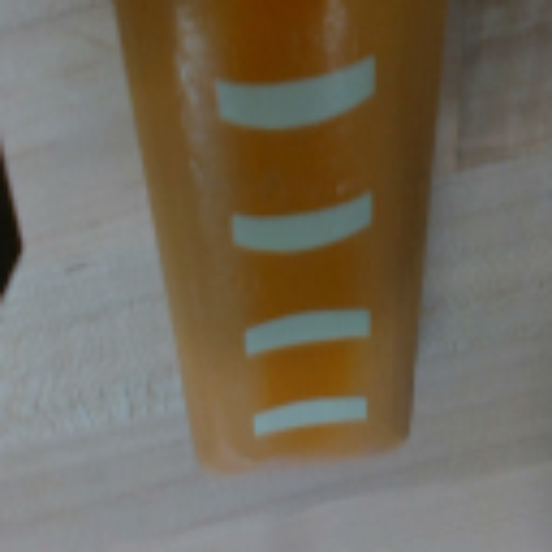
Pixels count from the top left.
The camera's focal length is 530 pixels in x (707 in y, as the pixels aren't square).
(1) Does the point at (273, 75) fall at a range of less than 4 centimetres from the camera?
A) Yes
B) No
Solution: B)
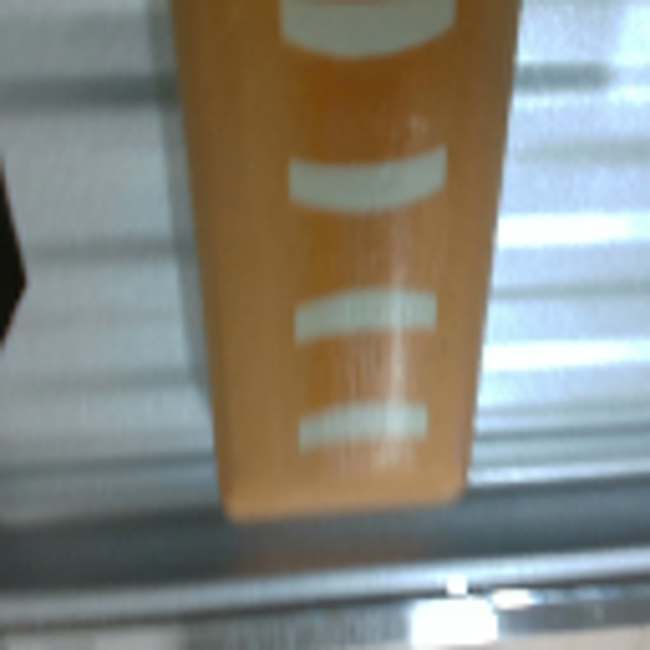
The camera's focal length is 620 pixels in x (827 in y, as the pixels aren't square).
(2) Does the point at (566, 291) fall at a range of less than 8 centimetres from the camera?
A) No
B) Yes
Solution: A)
